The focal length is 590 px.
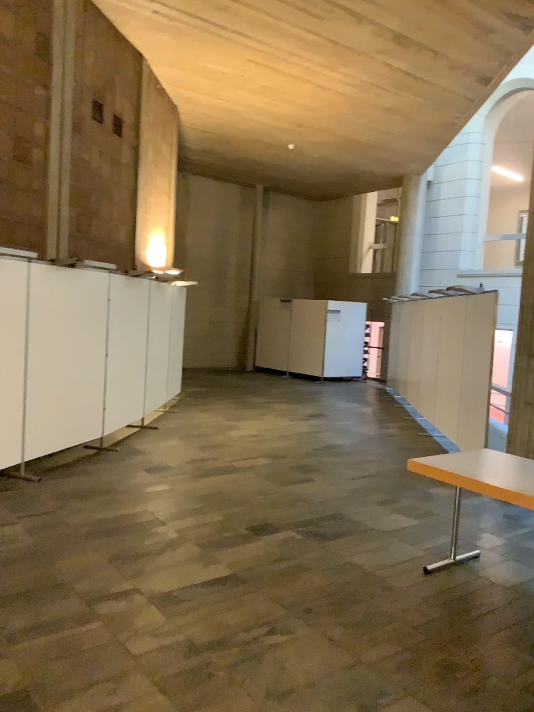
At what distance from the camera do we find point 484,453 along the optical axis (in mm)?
4121

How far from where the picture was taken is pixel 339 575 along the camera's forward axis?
12.0 ft

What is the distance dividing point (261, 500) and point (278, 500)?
141 mm

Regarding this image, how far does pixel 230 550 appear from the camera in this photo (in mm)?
3928

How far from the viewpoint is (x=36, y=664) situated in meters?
2.61

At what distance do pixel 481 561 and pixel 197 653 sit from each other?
2165 mm

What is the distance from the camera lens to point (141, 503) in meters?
4.72

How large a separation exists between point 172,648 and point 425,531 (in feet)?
7.60

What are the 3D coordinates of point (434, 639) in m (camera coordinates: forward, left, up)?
(3.00, -0.86, -1.48)

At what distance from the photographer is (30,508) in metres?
4.44

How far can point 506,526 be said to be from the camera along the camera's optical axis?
4645mm

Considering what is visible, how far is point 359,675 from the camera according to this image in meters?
2.68

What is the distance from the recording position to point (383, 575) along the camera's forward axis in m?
3.69

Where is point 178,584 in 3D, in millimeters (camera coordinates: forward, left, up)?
(3436, 512, -1374)

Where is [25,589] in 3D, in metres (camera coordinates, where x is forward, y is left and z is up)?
(3.27, 1.34, -1.34)
